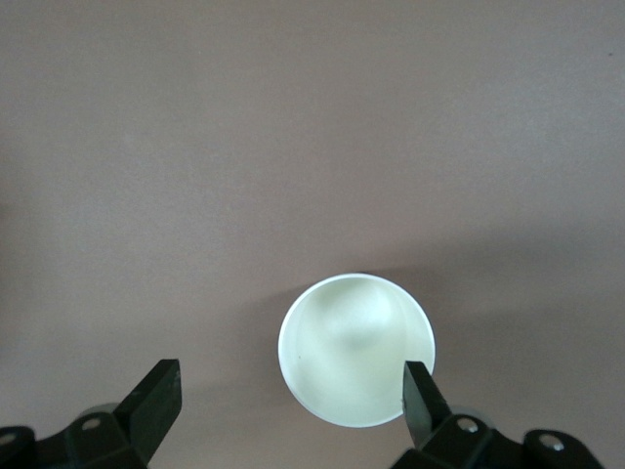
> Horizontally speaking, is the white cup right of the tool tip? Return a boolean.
true
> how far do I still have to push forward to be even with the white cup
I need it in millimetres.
Close to 101 mm.
